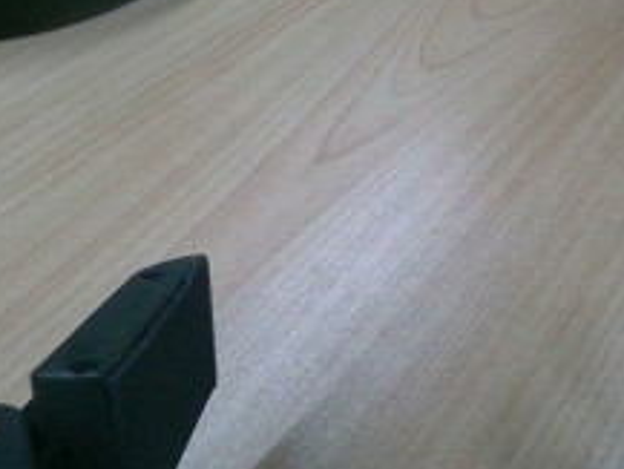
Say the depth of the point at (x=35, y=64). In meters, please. 0.193 meters
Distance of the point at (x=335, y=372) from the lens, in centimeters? 12.5 centimeters
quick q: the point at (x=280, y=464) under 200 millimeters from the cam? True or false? true
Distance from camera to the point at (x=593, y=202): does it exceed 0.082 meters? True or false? true
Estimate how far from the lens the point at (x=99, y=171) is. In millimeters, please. 164 millimeters
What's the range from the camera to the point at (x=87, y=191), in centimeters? 16.1 centimeters
